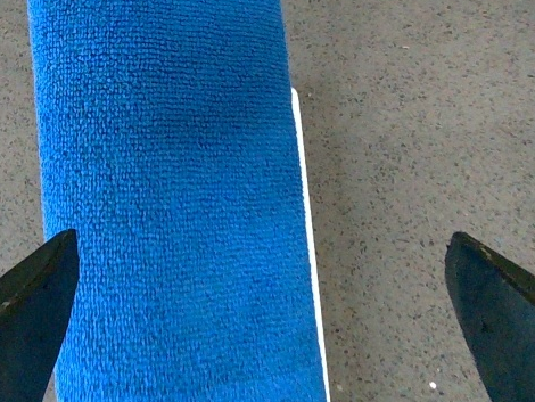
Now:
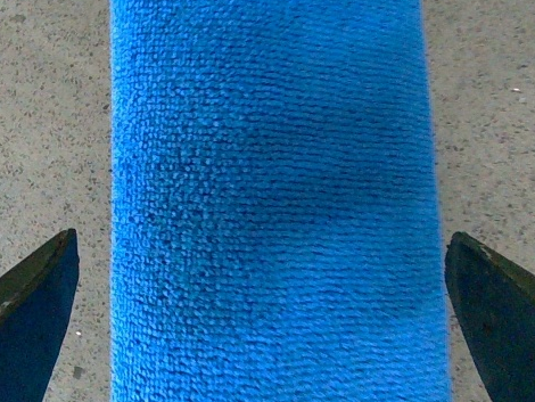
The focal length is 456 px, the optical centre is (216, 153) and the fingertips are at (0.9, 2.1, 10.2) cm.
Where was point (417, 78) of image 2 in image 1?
[272, 36]
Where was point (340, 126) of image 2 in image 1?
[208, 76]
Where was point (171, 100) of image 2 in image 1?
[74, 65]
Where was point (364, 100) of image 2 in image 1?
[226, 55]
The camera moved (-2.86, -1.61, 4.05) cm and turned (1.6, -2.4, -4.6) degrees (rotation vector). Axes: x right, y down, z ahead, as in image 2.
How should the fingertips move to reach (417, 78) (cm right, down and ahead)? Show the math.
Same point in image 1: (272, 36)
Lens distortion: small
With the camera's turn undone = (272, 36) rotated by (-1.6, 2.4, 4.6) degrees = (300, 54)
Shift in x = 300 − 417 = -117 px
Pixels from centre = 300 − 216 = 84 px
Depth = (focal length × move right − pixels from centre × move ahead) ÷ shift = (456 × (-2.86) − 84 × 4.05) ÷ (-117) = (-1304.16 − 340.2) ÷ (-117) = -1644.36 ÷ (-117) = 14.1 cm
Right of the camera = (x − centre x) × depth ÷ focal length = (417 − 216) × 14.1 ÷ 456 = 6.2 cm
Down from the camera = (y − centre y) × depth ÷ focal length = (78 − 153) × 14.1 ÷ 456 = -2.3 cm
From the fingertips = (right, down, depth) − fingertips = (6.2, -2.3, 14.1) − (0.9, 2.1, 10.2) = (5.3, -4.4, 3.9) cm
Between the fingers? no
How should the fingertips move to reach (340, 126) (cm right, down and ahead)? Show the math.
Same point in image 1: (208, 76)
Lens distortion: small
With the camera's turn undone = (208, 76) rotated by (-1.6, 2.4, 4.6) degrees = (233, 89)
Shift in x = 233 − 340 = -107 px
Pixels from centre = 233 − 216 = 17 px
Depth = (focal length × move right − pixels from centre × move ahead) ÷ shift = (456 × (-2.86) − 17 × 4.05) ÷ (-107) = (-1304.16 − 68.85) ÷ (-107) = -1373.01 ÷ (-107) = 12.8 cm
Right of the camera = (x − centre x) × depth ÷ focal length = (340 − 216) × 12.8 ÷ 456 = 3.5 cm
Down from the camera = (y − centre y) × depth ÷ focal length = (126 − 153) × 12.8 ÷ 456 = -0.8 cm
From the fingertips = (right, down, depth) − fingertips = (3.5, -0.8, 12.8) − (0.9, 2.1, 10.2) = (2.6, -2.9, 2.6) cm
Between the fingers? no
